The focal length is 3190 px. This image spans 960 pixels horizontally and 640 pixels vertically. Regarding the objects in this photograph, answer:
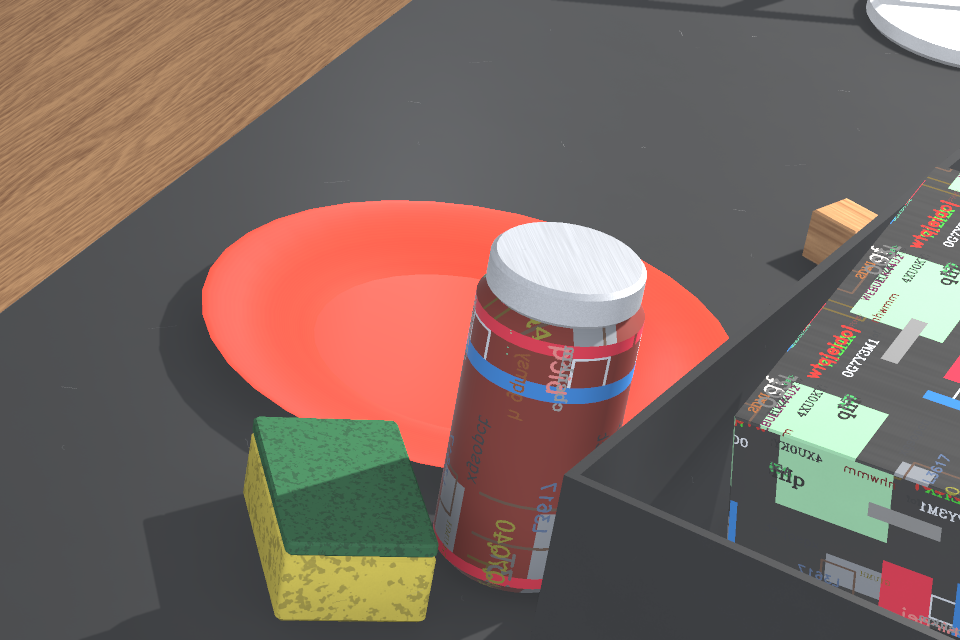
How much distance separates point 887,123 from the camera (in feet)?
5.575

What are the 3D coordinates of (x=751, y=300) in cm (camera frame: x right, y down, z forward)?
(12.7, -0.9, 149.7)

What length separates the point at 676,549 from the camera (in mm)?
1089

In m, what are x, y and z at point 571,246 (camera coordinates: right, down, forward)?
(0.035, -0.028, 1.216)

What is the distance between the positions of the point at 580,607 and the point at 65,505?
0.791 ft

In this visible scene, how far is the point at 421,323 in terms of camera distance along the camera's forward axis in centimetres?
141.8

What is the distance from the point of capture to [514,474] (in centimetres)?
121.8

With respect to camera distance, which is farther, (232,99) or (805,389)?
(232,99)

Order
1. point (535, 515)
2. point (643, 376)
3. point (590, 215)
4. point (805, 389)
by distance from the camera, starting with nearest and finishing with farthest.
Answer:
1. point (805, 389)
2. point (535, 515)
3. point (643, 376)
4. point (590, 215)

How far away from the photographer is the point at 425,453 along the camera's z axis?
4.277 ft

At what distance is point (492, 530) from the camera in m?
1.232

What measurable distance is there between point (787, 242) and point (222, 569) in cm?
43.1

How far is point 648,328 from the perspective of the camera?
1.435 m

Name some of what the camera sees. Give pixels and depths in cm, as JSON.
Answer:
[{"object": "sponge", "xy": [339, 520], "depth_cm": 120.7}]

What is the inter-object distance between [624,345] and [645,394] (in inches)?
7.36

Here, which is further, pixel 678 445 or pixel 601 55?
pixel 601 55

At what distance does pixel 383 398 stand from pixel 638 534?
0.923 ft

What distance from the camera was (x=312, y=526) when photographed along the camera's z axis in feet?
3.940
